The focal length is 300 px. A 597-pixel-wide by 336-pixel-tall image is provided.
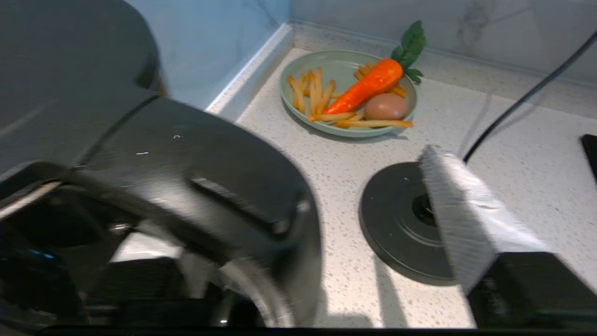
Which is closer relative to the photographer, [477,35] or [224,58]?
[224,58]

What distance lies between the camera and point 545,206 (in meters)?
0.342

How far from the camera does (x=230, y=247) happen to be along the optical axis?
0.072 meters

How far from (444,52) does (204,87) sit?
0.372 metres

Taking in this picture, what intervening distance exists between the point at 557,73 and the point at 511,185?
0.471ft

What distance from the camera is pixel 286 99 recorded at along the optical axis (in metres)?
0.407

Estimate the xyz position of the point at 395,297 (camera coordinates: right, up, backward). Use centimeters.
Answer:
(8.6, -11.3, -27.0)

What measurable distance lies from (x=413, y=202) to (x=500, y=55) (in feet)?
1.033

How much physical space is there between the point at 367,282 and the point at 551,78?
0.334m

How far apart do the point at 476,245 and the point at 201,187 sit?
0.247 feet

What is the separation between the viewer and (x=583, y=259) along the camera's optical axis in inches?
11.89

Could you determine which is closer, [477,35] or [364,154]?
[364,154]

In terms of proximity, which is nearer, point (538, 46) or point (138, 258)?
point (138, 258)

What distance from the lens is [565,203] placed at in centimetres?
34.7

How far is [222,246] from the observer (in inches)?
2.81

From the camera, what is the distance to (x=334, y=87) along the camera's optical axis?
1.486 feet

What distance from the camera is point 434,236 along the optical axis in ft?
0.956

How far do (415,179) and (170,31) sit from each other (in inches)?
11.29

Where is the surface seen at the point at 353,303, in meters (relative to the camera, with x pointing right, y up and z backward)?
(0.047, -0.116, -0.265)

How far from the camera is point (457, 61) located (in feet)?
1.558

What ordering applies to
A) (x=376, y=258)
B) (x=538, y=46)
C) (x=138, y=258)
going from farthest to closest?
(x=538, y=46) → (x=376, y=258) → (x=138, y=258)

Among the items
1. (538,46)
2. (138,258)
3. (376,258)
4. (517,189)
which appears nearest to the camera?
(138,258)

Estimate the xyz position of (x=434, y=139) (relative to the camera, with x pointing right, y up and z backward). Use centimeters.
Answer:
(18.2, 4.4, -40.8)
